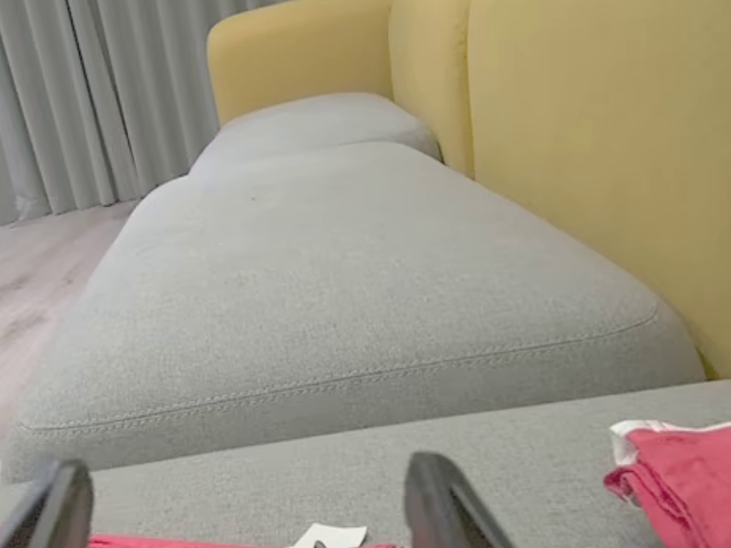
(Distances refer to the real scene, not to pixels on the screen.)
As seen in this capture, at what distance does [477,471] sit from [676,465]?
0.105 m

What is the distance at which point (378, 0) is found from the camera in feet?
8.831

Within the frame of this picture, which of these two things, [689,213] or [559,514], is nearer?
[559,514]

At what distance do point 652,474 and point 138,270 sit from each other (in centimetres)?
68.9

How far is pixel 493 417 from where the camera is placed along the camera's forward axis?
0.418 metres

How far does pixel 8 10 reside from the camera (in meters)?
3.385

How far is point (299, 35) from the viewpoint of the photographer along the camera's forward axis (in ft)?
8.958

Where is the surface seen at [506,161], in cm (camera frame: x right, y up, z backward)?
(20.9, 16.6, -130.0)

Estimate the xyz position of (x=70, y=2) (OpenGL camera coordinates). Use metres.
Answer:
(-1.261, 1.155, -3.408)

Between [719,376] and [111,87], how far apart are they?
331.6cm

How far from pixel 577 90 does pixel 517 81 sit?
0.289m

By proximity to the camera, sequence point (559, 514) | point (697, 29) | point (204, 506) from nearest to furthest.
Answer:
1. point (559, 514)
2. point (204, 506)
3. point (697, 29)

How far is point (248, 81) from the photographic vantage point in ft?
9.175

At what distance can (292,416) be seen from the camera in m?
0.571

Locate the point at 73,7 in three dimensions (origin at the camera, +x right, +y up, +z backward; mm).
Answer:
(-1249, 1136, -3411)

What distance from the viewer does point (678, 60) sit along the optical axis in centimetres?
69.0

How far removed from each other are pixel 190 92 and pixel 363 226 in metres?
2.888

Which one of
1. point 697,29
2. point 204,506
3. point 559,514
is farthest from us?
point 697,29

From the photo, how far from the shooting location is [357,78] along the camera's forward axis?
8.990 feet

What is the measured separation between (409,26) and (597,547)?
6.425 feet

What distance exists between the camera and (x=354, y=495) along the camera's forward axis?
1.108 feet

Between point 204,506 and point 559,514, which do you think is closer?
point 559,514
